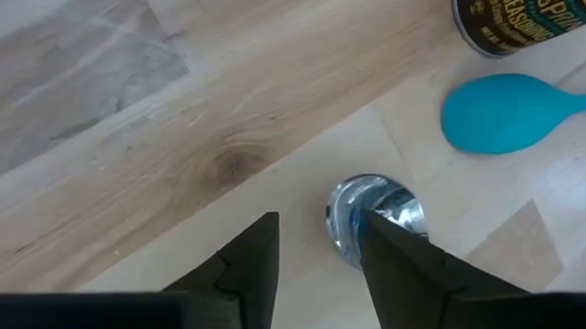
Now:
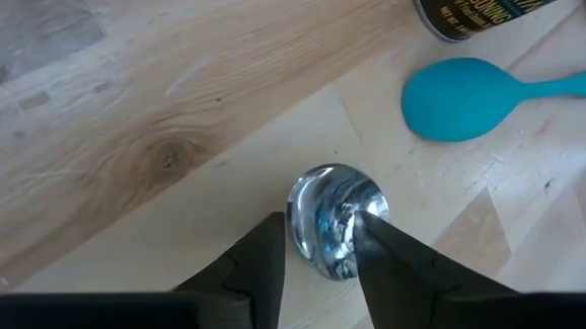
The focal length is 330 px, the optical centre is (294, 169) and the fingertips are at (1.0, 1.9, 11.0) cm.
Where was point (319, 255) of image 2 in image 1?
[354, 252]
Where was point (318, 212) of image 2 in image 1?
[352, 216]
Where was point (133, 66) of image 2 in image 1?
[208, 93]
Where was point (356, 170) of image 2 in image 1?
[390, 180]
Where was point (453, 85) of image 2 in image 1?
[494, 101]
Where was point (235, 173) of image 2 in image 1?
[285, 179]
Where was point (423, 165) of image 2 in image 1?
[463, 176]
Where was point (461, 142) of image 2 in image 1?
[503, 154]
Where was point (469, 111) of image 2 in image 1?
[511, 126]
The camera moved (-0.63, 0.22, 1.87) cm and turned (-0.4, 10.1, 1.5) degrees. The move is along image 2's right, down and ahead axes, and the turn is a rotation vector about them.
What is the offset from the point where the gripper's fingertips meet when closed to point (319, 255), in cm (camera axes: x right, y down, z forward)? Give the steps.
In image 1: (354, 252)
Lens distortion: small
Corrected for the turn = (354, 252) rotated by (0.4, -10.1, -1.5) degrees = (297, 247)
Shift in x = 297 - 319 = -22 px
Pixels from centre = 297 - 294 = 3 px
Depth = (focal length · move right - pixels from centre · move ahead) / shift = (330 · (-0.63) - 3 · 1.87) / (-22) = (-207.9 - 5.61) / (-22) = -213.51 / (-22) = 9.7 cm
Right of the camera = (x - centre x) · depth / focal length = (319 - 294) · 9.7 / 330 = 0.7 cm
Down from the camera = (y - centre y) · depth / focal length = (255 - 169) · 9.7 / 330 = 2.5 cm
Offset = (right, down, depth) - fingertips = (0.7, 2.5, 9.7) - (1.0, 1.9, 11.0) = (-0.3, 0.6, -1.3) cm
Between the fingers? yes
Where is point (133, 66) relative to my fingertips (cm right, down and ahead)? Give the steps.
In image 1: (208, 93)
Lens distortion: small
Corrected for the turn = (208, 93) rotated by (0.4, -10.1, -1.5) degrees = (140, 89)
Shift in y = 89 - 66 = 23 px
Pixels from centre = 89 - 169 = -80 px
Depth = (focal length · move down - pixels from centre · move ahead) / shift = (330 · 0.22 - (-80) · 1.87) / 23 = (72.6 - (-149.6)) / 23 = 222.2 / 23 = 9.7 cm
Right of the camera = (x - centre x) · depth / focal length = (133 - 294) · 9.7 / 330 = -4.7 cm
Down from the camera = (y - centre y) · depth / focal length = (66 - 169) · 9.7 / 330 = -3.0 cm
Offset = (right, down, depth) - fingertips = (-4.7, -3.0, 9.7) - (1.0, 1.9, 11.0) = (-5.7, -4.9, -1.3) cm
Between the fingers? no
